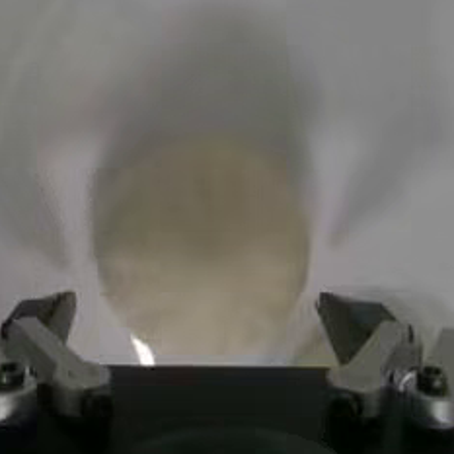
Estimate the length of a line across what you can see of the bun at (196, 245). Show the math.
Actual span ≈ 8.4 cm
Opposite edges: (94, 245), (308, 245)
Apparent span = 308 − 94 = 214 px
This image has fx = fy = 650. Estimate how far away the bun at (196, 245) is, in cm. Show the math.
Depth = focal length × actual span / apparent span = 650 × 8.4 / 214 = 25.5 cm
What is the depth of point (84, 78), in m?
0.240
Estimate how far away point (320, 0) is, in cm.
25.0
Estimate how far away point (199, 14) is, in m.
0.246
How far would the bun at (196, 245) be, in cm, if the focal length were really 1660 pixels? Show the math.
Depth = focal length × actual span / apparent span = 1660 × 8.4 / 214 = 65.2 cm
